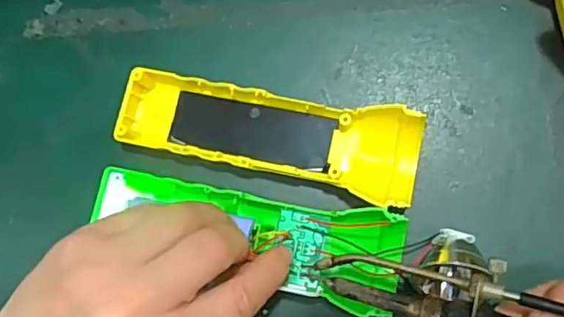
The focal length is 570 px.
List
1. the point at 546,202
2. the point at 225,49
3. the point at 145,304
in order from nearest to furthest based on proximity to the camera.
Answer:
the point at 145,304 < the point at 546,202 < the point at 225,49

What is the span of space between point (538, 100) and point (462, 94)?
1.69 inches

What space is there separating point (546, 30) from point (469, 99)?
6.1 cm

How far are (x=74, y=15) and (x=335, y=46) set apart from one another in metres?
0.16

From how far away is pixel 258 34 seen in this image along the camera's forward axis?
0.34 meters

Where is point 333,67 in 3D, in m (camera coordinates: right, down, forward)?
(0.030, -0.053, 0.326)

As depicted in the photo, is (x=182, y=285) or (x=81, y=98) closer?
(x=182, y=285)

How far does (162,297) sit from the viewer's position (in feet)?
0.73

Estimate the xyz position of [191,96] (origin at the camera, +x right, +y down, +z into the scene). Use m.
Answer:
(-0.051, -0.036, 0.332)

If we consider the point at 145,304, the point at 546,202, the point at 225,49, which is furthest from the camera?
the point at 225,49

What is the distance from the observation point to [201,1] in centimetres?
34.4

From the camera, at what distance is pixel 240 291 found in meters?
0.25

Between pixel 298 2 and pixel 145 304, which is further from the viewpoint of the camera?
pixel 298 2

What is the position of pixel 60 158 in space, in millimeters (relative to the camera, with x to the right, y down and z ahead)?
(-126, -1, 342)

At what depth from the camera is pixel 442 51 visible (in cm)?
32.0

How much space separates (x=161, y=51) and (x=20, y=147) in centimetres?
9.8

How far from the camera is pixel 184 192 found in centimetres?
31.8

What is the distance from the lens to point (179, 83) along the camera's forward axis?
0.33 metres

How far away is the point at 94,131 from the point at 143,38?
6.1cm

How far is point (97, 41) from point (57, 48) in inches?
0.96

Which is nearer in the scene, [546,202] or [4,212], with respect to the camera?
[546,202]

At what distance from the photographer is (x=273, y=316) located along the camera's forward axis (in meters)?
0.32

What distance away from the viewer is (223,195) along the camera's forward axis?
0.31 meters
